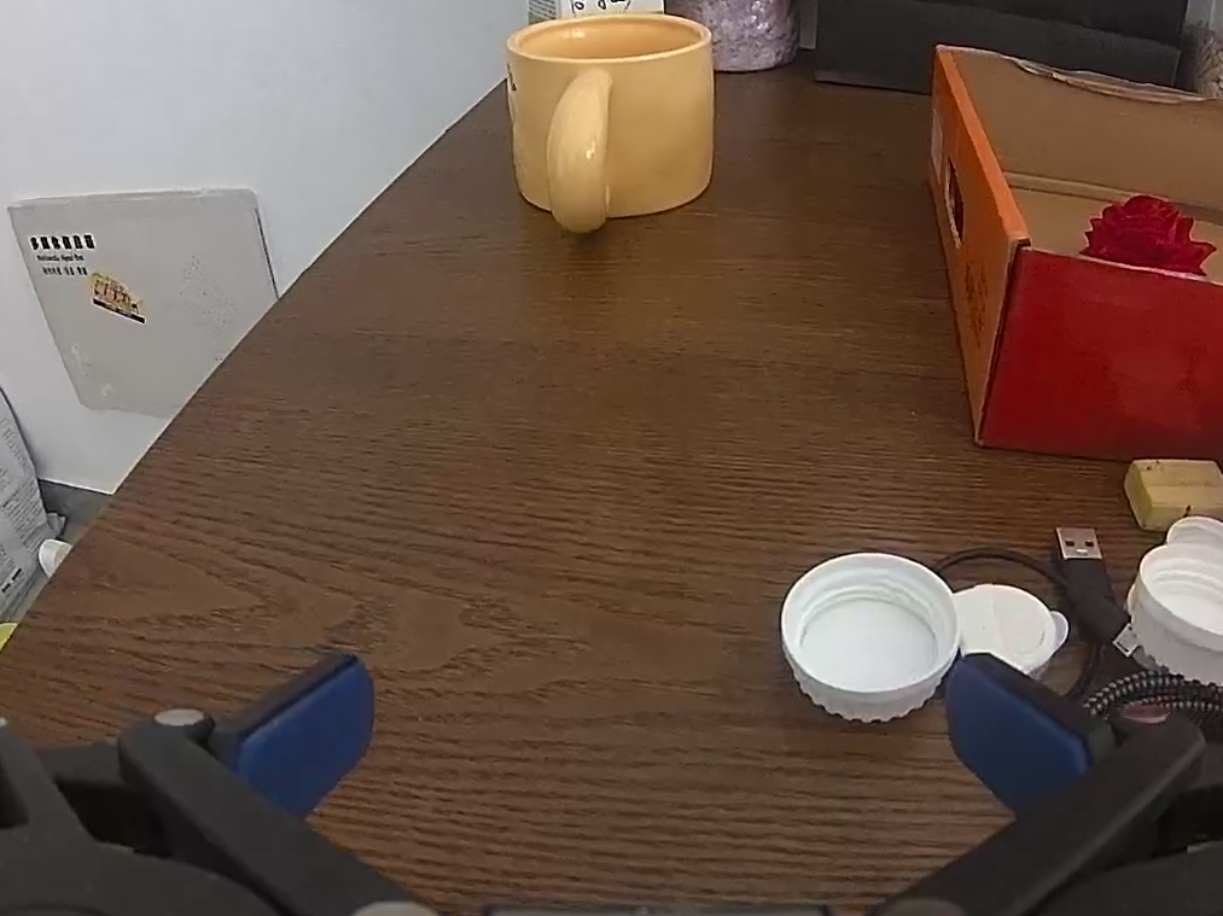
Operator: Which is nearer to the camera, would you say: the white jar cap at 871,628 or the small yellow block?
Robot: The white jar cap
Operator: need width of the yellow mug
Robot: 9 cm
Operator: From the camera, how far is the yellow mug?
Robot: 35 cm
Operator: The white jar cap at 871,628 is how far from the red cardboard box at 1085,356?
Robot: 11 cm
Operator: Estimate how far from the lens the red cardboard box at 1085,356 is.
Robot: 24 cm
